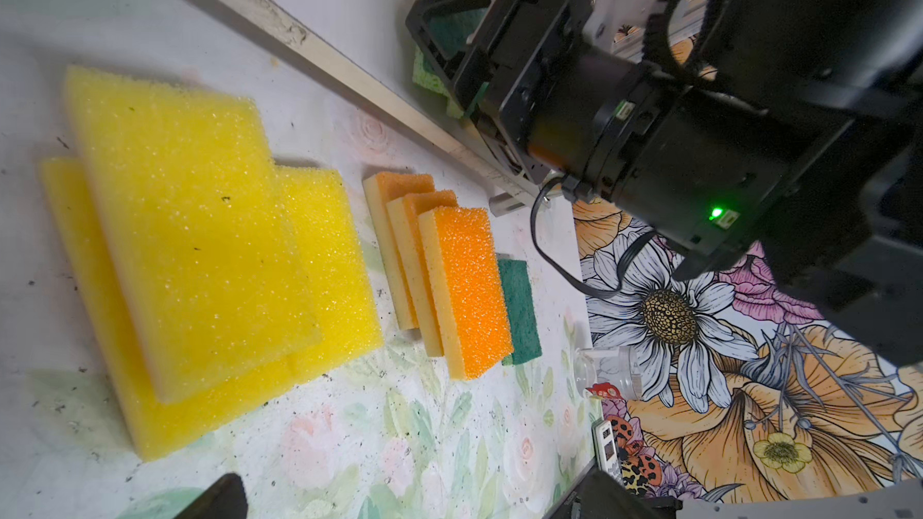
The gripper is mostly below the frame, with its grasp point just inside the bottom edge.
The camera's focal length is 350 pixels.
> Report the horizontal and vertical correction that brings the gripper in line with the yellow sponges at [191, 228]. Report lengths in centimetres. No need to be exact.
9 centimeters left; 5 centimeters up
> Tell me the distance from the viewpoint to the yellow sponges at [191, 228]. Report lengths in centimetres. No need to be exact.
approximately 14 centimeters
